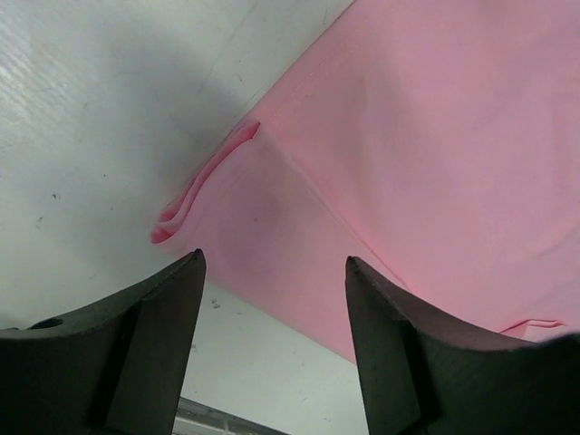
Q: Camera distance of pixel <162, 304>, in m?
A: Approx. 0.102 m.
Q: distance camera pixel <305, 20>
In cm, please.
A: Approx. 17.8 cm.
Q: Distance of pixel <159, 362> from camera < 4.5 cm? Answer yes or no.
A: No.
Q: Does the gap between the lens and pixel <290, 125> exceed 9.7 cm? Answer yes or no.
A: Yes.
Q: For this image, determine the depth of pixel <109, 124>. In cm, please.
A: Approx. 17.0 cm.
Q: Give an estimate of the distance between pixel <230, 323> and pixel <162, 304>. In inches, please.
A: Approx. 6.5 in.
